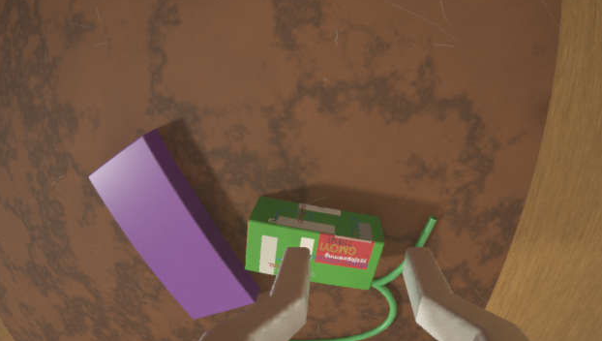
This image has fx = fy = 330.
Of the spot at pixel (482, 152) and the spot at pixel (199, 334), which one is farther from the camera?
Answer: spot at pixel (199, 334)
How far away from the viewer does the box at (321, 231) sit (m)? Leave out the unit.
Answer: 0.202
Which of these two is further from the camera: the spot at pixel (254, 278), the spot at pixel (397, 186)?
Answer: spot at pixel (254, 278)
